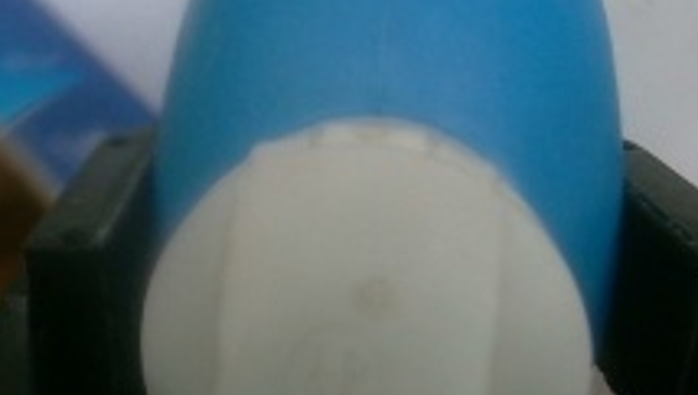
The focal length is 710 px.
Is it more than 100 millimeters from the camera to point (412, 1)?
Nope.

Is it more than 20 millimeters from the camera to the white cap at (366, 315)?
Yep.

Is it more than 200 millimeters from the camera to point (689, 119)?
Yep.

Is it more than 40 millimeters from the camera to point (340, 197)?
Yep.

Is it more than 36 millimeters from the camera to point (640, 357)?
Yep.

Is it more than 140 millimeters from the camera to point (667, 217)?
Nope.

